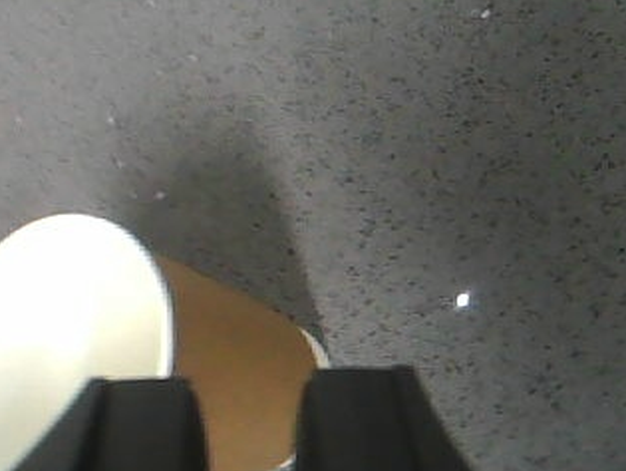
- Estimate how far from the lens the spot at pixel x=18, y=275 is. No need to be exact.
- 13 in
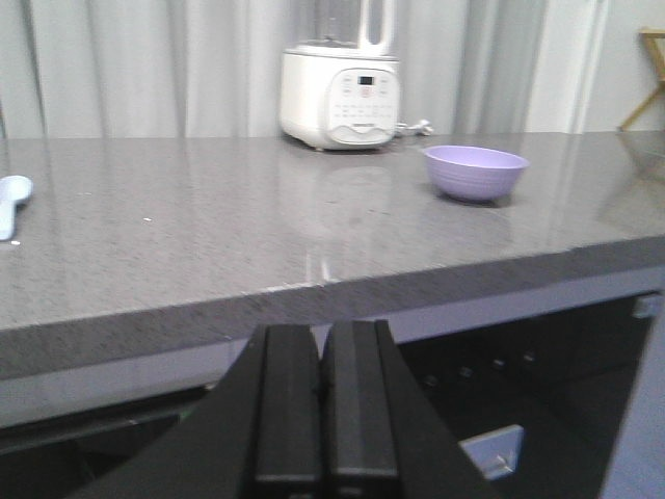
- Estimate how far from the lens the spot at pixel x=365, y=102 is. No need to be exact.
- 36 in
